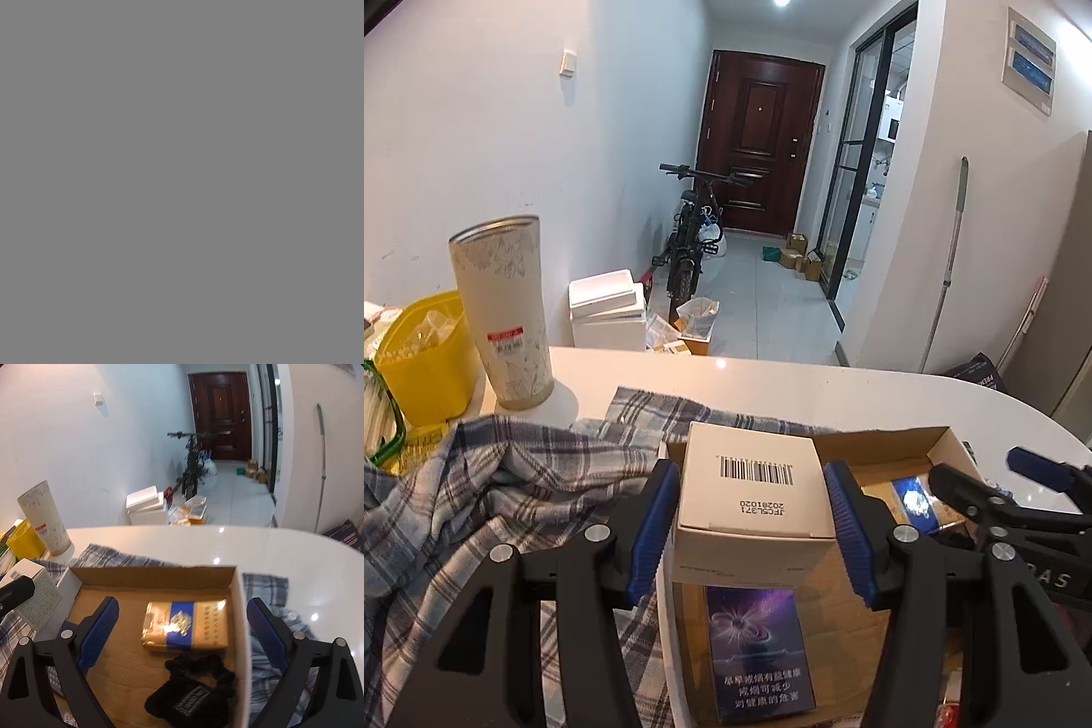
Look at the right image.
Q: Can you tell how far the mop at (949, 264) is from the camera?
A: Approx. 46.1 inches.
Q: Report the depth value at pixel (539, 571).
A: Approx. 2.4 inches.
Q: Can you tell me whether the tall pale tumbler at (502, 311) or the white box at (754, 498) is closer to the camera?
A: The white box.
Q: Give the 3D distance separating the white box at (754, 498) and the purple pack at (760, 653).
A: Approx. 4.4 inches.
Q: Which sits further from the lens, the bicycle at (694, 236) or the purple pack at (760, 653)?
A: The bicycle.
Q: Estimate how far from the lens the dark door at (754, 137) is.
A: Approx. 127.0 inches.
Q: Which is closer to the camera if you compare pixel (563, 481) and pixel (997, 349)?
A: Pixel (563, 481).
